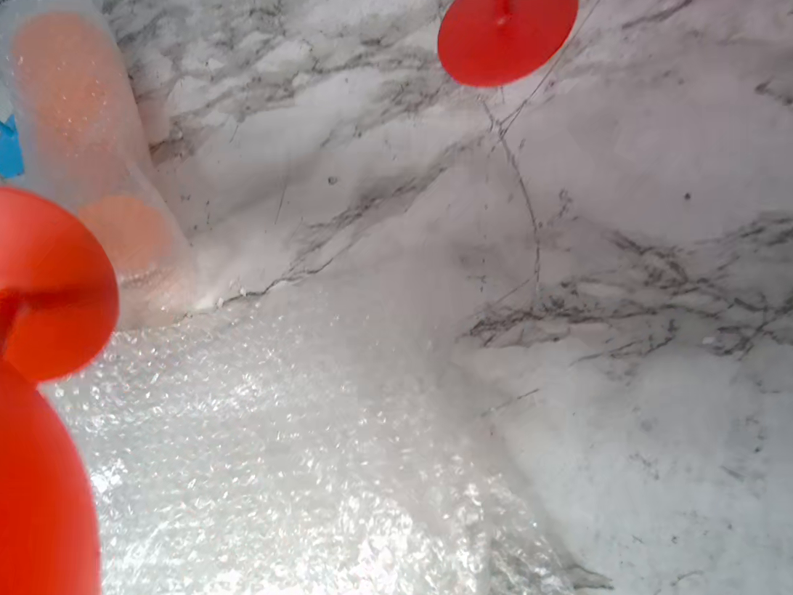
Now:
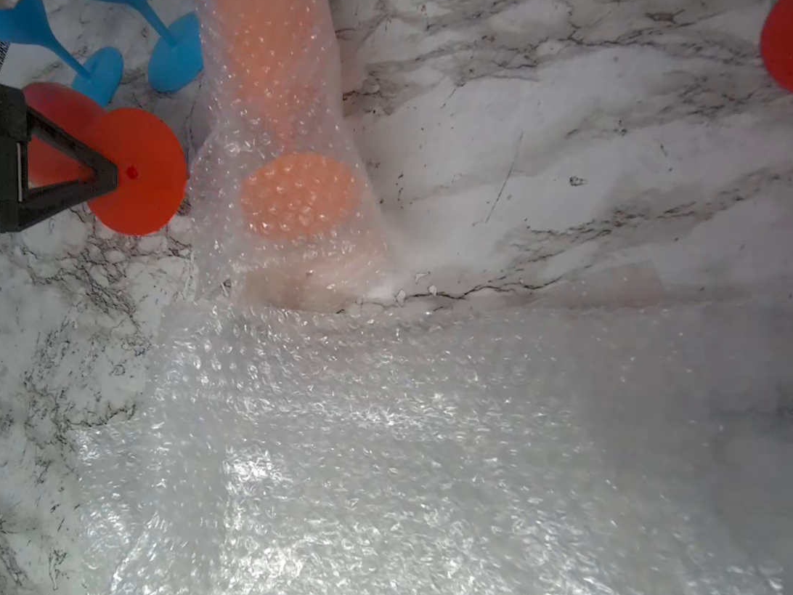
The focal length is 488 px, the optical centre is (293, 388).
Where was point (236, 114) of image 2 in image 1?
[49, 178]
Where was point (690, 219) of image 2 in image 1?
[411, 192]
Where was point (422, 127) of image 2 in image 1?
[218, 159]
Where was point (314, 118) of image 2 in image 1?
[109, 167]
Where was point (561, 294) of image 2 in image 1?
[332, 271]
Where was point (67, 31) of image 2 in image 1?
out of view
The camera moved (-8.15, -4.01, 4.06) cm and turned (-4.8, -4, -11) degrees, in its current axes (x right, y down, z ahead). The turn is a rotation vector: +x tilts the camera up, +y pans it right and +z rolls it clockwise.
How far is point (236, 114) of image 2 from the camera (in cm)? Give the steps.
Same point in image 1: (49, 178)
Lens distortion: small, but non-square pixels can throw off triangulation
Depth by eye ≈ 28.1 cm
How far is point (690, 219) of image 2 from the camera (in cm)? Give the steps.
Same point in image 1: (411, 192)
Lens distortion: small, but non-square pixels can throw off triangulation
Depth by eye ≈ 23.9 cm
